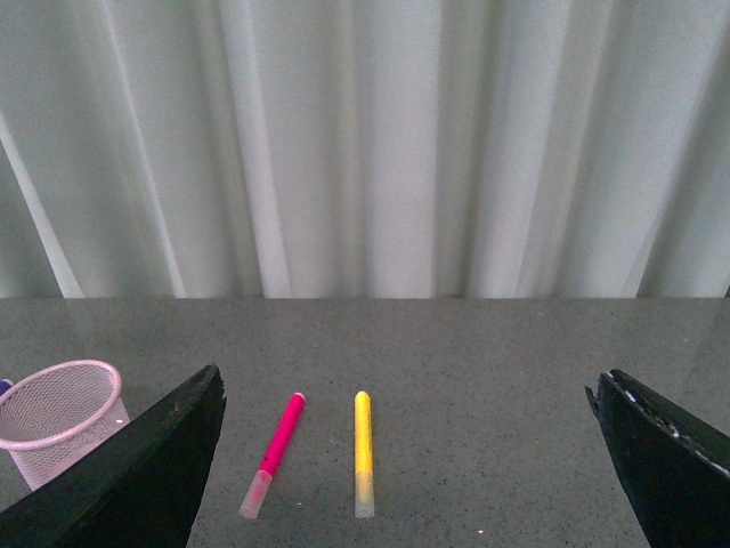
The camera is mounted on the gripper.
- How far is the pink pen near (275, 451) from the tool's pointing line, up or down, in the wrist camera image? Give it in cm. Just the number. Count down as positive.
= 26.5
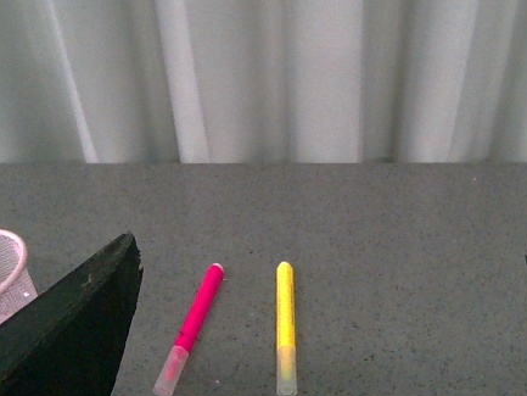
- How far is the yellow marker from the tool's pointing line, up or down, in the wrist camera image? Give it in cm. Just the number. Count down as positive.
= 26.4
